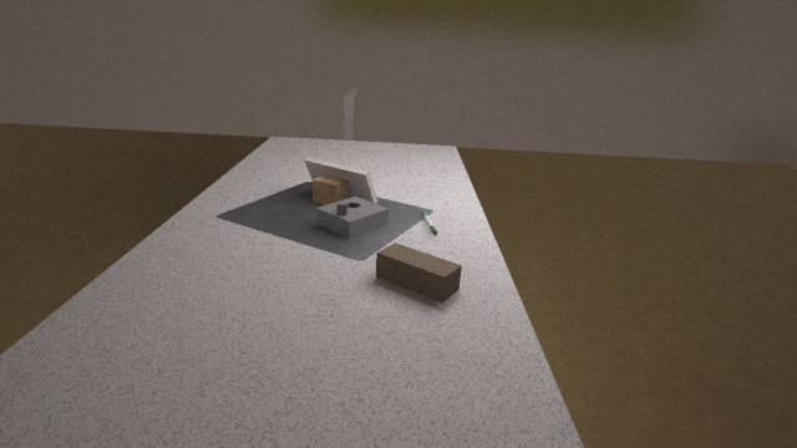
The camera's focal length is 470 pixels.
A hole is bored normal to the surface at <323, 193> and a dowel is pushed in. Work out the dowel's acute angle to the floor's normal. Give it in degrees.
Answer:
90 deg
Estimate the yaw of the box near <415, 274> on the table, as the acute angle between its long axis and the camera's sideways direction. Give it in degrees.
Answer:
35 deg
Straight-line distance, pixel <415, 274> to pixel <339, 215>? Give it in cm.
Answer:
23.6 cm
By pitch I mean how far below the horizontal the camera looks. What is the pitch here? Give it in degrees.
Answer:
23 deg
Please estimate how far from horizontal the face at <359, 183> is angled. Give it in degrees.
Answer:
64 deg
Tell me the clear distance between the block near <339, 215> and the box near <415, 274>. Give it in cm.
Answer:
12.2 cm
